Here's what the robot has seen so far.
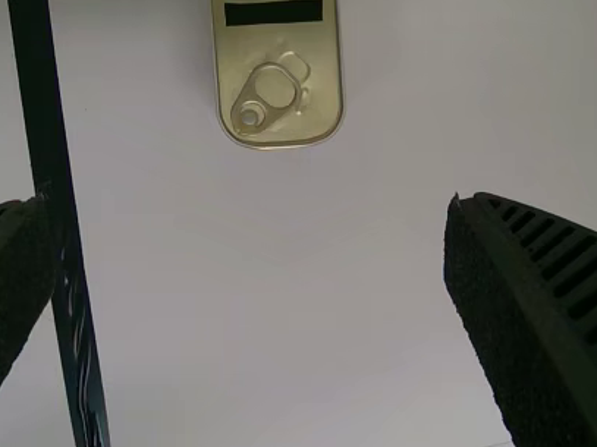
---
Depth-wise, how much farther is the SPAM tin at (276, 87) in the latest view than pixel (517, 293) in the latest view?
Around 164 millimeters, I think.
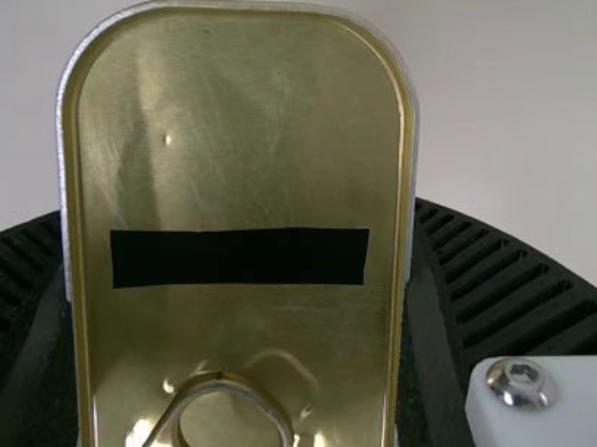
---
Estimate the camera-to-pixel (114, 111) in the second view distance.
88 millimeters from the camera.
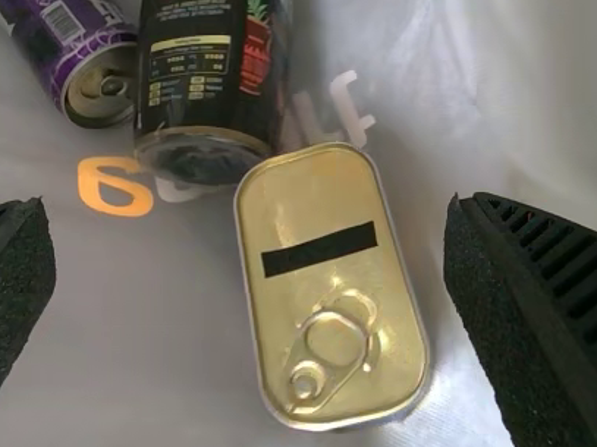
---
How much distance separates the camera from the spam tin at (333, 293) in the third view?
Depth: 209 millimeters.
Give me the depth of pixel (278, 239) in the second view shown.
Its depth is about 94 millimeters.
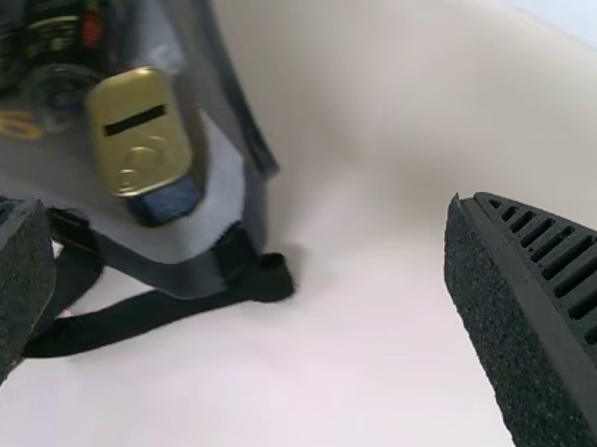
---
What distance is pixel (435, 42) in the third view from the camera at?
279 millimeters from the camera.
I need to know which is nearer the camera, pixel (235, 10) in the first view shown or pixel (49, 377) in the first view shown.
Pixel (235, 10) in the first view shown sits closer.
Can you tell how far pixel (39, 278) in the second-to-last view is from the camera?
That's 111 millimeters.
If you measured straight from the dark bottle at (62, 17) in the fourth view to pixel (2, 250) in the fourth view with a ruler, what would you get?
approx 359 millimeters
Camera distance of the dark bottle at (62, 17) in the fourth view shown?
Roughly 397 millimeters.
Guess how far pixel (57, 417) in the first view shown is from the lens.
The depth is 295 millimeters.
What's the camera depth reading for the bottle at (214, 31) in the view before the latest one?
Somewhere near 237 millimeters.
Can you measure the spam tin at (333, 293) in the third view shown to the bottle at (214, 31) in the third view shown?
119 millimeters
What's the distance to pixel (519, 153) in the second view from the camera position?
The camera is 301 millimeters from pixel (519, 153) in the second view.
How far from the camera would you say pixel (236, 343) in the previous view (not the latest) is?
Maybe 256 millimeters.
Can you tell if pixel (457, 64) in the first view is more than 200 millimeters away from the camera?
yes
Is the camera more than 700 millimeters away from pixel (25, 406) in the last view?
no
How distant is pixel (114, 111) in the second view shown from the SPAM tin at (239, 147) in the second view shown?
roughly 20 millimeters
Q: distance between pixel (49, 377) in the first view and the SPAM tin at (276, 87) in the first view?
Estimated: 184 millimeters.
